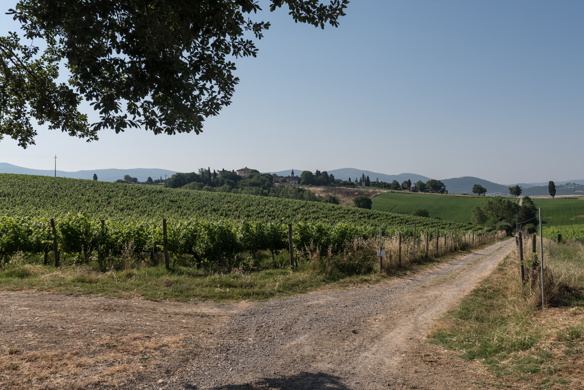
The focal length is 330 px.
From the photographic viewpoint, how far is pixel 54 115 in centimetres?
684

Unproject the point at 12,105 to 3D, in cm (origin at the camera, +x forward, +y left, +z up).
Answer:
(714, 600, 192)

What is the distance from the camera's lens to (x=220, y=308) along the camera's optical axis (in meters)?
8.09

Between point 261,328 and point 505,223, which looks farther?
point 505,223

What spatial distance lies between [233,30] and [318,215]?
45341 mm

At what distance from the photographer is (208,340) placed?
6025 mm

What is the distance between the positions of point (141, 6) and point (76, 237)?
9.90 meters

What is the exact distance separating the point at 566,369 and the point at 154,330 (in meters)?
6.73

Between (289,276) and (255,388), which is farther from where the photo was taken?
(289,276)

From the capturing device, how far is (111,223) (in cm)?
1334

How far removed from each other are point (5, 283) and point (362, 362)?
10176mm

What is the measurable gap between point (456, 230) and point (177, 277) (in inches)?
1768

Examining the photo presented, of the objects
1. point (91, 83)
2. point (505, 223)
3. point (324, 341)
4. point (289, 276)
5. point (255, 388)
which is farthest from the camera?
point (505, 223)

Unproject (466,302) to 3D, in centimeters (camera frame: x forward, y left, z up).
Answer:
(904, -486, -298)

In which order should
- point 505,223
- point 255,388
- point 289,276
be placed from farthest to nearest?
point 505,223 > point 289,276 > point 255,388

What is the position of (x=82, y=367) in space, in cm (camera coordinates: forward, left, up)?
(459, 291, -240)

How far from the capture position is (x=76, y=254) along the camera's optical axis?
489 inches

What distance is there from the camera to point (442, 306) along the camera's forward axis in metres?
8.84

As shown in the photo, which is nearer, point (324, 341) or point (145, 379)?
point (145, 379)

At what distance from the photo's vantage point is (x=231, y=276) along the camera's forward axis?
1075cm

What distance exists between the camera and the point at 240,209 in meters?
52.8

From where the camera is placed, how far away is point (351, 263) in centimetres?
1275

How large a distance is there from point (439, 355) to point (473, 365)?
562mm
